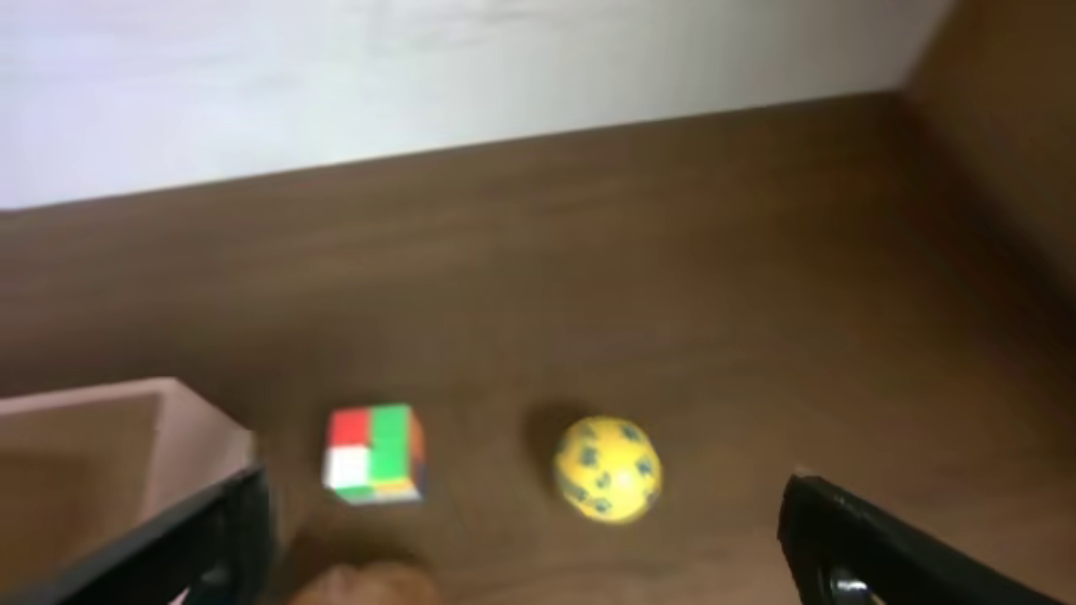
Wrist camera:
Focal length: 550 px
I'm curious how wide the yellow ball at <607, 464> is. No need to be exact. Tell me briefly. -> The yellow ball at <607, 464>: about 66 mm.
what is distance of the yellow ball at <607, 464> to the camera
No need to be exact. Answer in a sentence. -> The yellow ball at <607, 464> sits about 326 mm away.
